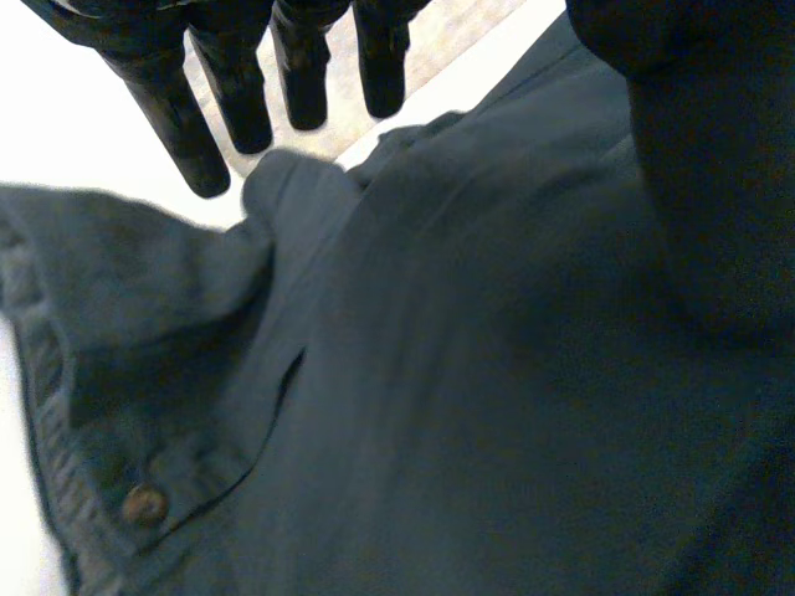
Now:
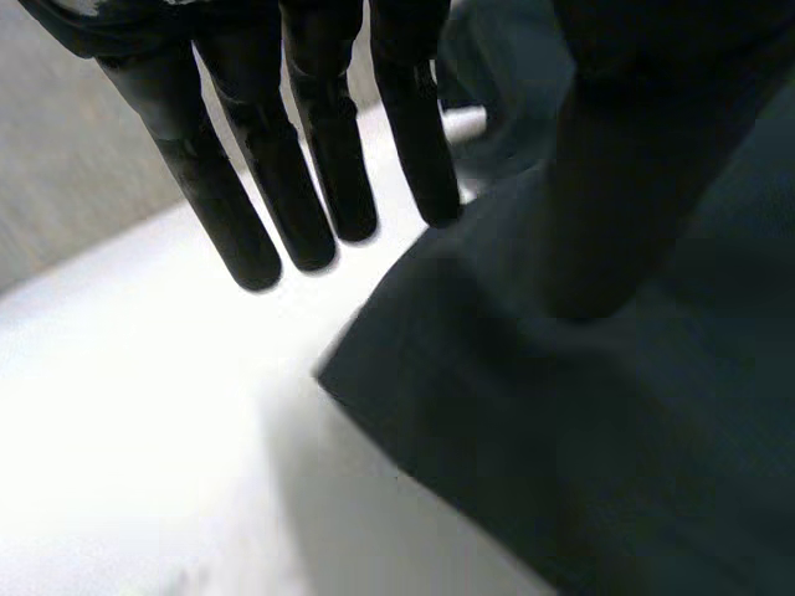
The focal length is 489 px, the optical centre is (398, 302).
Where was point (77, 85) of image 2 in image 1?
out of view
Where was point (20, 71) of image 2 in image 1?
out of view
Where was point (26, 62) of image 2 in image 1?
out of view
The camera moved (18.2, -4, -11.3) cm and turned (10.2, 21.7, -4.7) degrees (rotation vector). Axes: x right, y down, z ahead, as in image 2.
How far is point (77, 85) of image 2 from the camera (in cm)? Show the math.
Match in image 1: out of view, so can't triangulate
Depth by eye ≈ 56.1 cm
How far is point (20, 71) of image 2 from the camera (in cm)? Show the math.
Match in image 1: out of view, so can't triangulate
Depth by eye ≈ 53.7 cm
